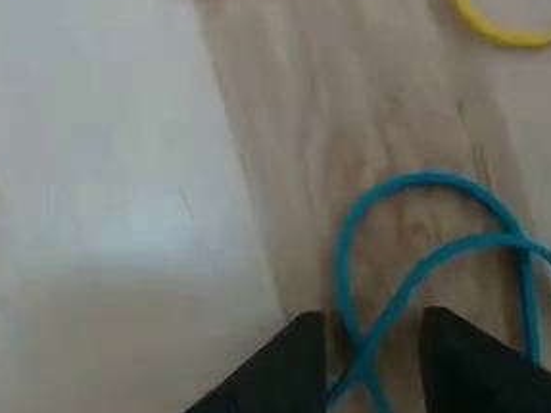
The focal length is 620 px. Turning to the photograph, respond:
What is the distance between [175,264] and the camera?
10.4 centimetres

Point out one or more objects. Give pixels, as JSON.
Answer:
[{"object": "blue band", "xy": [442, 292]}]

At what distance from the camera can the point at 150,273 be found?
10.5 centimetres

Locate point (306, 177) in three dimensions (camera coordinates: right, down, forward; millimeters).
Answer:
(5, -5, 101)

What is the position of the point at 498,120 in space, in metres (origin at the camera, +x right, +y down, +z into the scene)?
(0.036, -0.014, 0.098)

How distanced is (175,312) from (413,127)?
0.162 feet

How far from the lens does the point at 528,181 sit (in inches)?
3.83

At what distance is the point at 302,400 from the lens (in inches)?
2.88

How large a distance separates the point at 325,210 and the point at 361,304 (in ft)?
0.054

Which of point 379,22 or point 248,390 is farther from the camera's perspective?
point 379,22

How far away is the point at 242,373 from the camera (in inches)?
3.11

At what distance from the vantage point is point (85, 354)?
0.106 metres

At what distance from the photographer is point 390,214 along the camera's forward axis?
0.100 m

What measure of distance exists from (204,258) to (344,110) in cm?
3.3

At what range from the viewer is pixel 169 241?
0.104 m

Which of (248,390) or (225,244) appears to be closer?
(248,390)

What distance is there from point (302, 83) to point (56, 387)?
6.5cm
